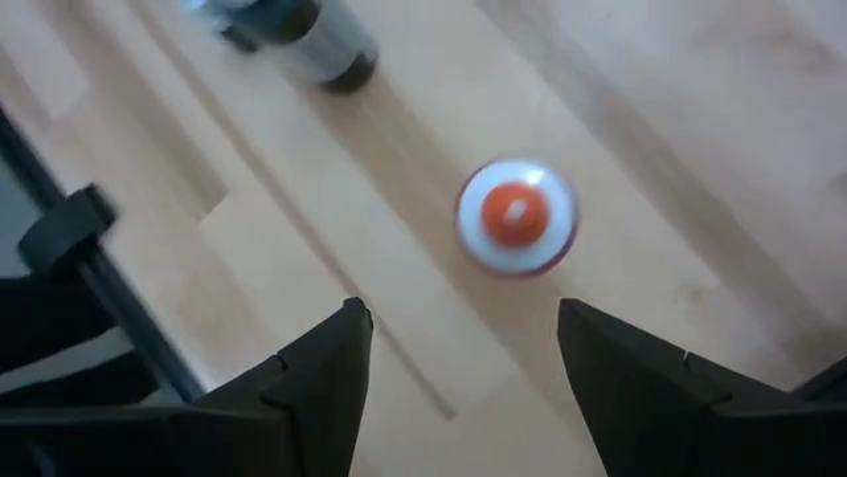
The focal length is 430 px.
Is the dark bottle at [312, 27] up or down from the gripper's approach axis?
up
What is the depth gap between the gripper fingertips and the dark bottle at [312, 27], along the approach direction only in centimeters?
approx. 6.9 centimeters
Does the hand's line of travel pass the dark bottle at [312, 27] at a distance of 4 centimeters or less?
no
